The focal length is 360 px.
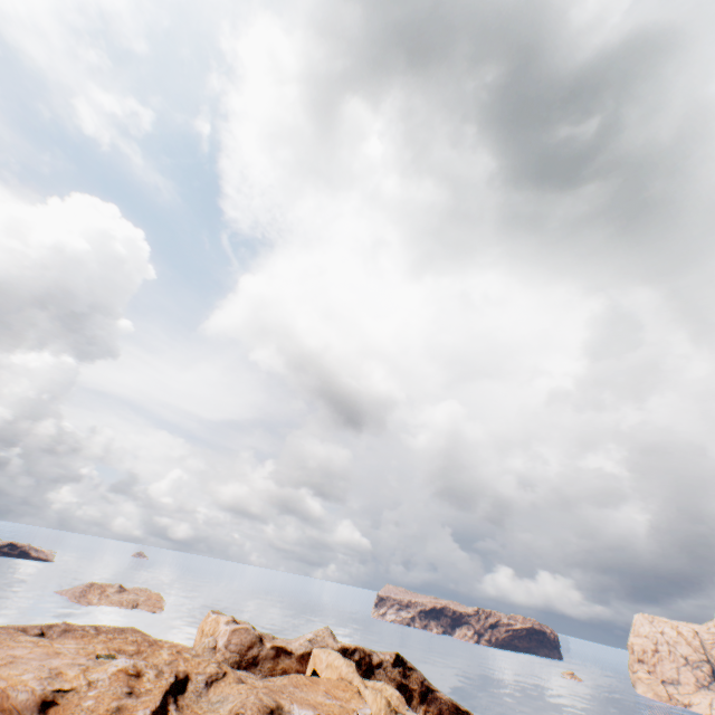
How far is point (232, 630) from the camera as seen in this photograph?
5719cm

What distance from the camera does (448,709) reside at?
66062 mm

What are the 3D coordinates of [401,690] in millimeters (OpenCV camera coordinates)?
(7908, 59758, 64062)

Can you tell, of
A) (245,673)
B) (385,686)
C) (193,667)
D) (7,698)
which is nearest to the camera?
(7,698)

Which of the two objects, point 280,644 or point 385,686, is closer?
point 385,686

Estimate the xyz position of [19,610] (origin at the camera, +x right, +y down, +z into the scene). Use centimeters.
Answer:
(-7533, 5640, 7969)

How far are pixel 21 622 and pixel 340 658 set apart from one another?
67965 millimetres

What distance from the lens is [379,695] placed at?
160 ft

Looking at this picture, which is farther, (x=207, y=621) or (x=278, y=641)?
(x=207, y=621)

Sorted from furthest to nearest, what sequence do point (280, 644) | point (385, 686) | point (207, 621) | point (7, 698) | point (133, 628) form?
point (207, 621) → point (280, 644) → point (133, 628) → point (385, 686) → point (7, 698)

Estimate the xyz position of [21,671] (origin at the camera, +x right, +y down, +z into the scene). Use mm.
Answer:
(-26543, 24865, 28266)

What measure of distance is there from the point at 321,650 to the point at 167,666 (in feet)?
102

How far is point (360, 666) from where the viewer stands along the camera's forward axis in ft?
208

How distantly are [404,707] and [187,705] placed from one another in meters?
35.0

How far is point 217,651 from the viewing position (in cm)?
5466

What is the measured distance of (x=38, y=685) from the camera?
2719 centimetres

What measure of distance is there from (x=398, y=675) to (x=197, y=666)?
45.5 meters

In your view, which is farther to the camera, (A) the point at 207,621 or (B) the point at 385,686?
(A) the point at 207,621

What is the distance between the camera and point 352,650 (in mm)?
64375

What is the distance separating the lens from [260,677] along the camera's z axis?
165 feet

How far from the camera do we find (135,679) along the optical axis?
31328 millimetres

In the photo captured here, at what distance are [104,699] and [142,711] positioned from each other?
317cm

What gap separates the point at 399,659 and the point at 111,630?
49998 millimetres
